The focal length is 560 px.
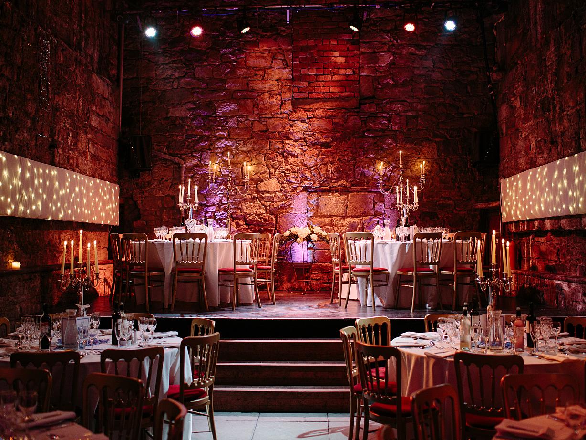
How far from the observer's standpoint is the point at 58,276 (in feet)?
24.3

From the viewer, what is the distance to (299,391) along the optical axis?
5125 mm

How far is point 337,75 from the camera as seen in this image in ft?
32.0

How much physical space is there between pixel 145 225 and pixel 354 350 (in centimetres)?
660

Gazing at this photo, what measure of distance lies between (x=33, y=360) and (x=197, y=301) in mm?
4007

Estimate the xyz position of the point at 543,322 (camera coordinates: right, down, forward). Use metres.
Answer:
(1.63, 0.67, 3.62)

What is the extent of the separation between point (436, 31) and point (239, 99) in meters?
3.67

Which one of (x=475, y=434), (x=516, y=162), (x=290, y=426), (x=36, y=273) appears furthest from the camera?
(x=516, y=162)

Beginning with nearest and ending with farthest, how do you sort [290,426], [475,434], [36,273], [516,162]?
[475,434] < [290,426] < [36,273] < [516,162]

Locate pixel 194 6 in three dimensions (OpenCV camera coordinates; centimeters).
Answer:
(-168, -366, 953)

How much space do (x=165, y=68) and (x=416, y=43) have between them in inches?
176

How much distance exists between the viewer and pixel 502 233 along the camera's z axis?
362 inches

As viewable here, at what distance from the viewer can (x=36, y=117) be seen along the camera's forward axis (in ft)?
22.7

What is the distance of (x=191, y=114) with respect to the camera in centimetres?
986

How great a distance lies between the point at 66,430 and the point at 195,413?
208 cm

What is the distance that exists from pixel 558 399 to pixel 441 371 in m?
1.00

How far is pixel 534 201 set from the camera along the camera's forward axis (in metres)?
7.82

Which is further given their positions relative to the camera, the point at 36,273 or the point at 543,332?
the point at 36,273

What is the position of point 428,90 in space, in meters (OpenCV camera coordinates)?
(2.38, -2.26, 9.72)

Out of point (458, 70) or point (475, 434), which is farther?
point (458, 70)

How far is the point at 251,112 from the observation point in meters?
9.83

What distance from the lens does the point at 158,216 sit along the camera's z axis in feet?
32.1

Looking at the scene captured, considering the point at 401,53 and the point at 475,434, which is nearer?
the point at 475,434
